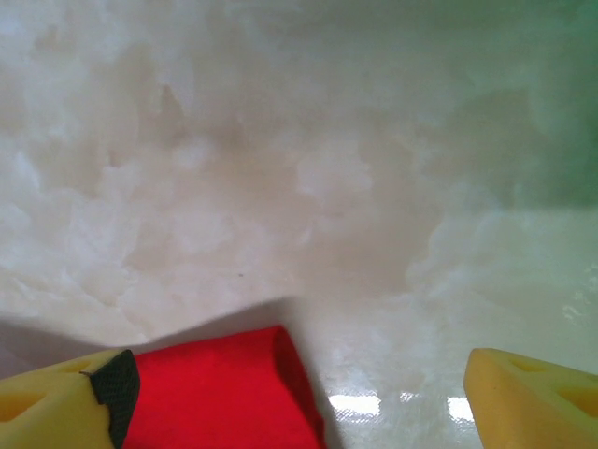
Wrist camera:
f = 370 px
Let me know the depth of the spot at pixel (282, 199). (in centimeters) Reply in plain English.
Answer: It's roughly 13.9 cm from the lens.
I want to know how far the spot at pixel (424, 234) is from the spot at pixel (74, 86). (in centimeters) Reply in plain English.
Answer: Looks like 14.8 cm.
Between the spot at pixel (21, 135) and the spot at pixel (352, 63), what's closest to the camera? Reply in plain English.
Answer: That's the spot at pixel (352, 63).
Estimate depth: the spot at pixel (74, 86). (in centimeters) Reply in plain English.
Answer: Somewhere near 14.6 cm.
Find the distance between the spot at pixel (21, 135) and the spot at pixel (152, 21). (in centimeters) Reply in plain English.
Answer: I get 7.8 cm.
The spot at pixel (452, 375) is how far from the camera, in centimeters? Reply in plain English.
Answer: I'd say 14.0 cm.
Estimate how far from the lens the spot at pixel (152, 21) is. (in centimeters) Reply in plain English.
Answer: I'd estimate 13.4 cm.
